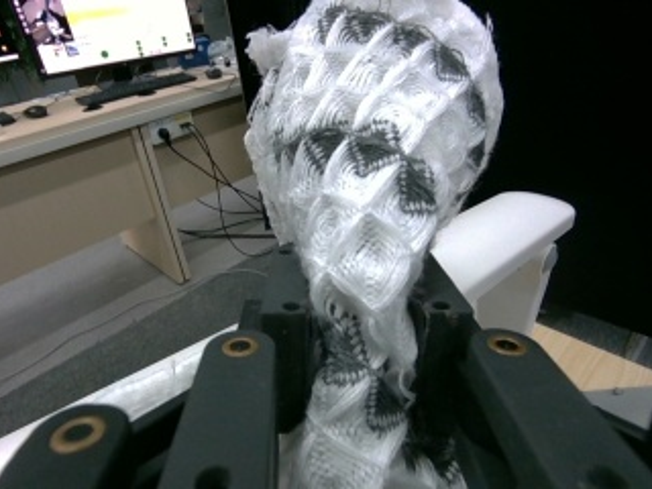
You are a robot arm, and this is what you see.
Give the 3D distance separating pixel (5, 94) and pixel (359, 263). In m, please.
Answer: Somewhere around 4.829 metres.
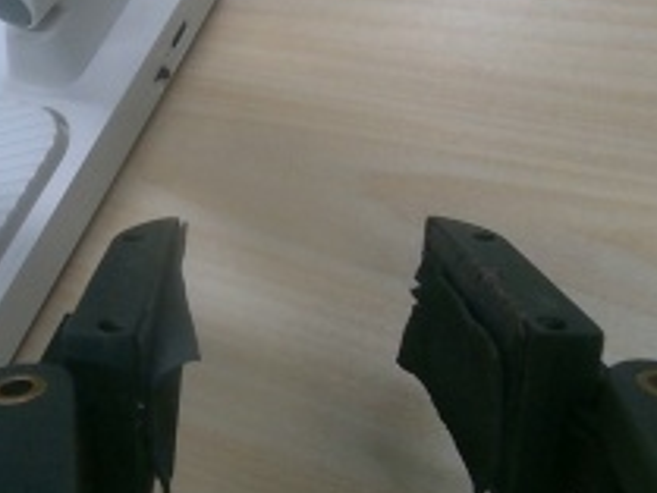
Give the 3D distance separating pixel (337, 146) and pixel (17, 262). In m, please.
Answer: Somewhere around 0.079 metres.
